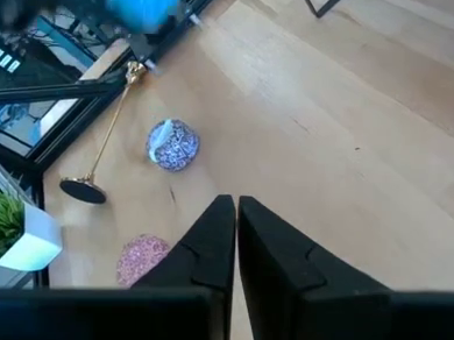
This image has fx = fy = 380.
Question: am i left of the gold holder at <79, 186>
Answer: no

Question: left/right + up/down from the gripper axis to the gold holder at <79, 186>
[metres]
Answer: 0.177 left and 0.172 down

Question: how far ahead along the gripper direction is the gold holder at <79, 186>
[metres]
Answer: 0.361

